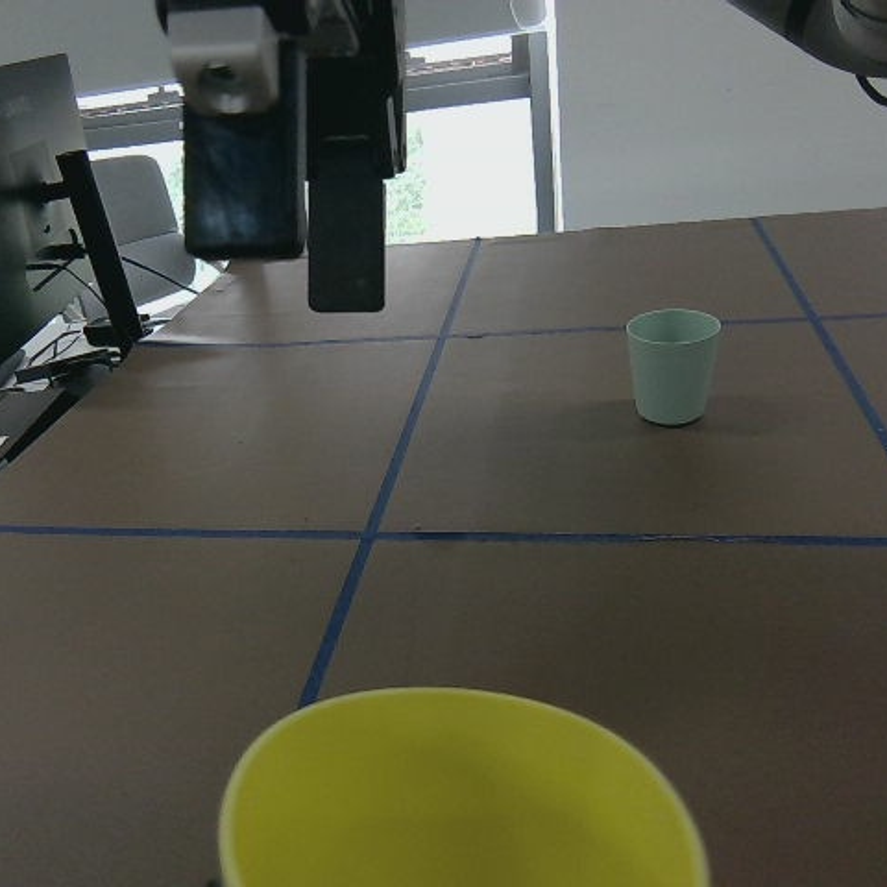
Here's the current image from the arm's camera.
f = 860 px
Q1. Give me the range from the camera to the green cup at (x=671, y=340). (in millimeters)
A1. 772

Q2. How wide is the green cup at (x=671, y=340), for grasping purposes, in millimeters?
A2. 67

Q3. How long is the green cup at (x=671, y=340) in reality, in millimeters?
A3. 107

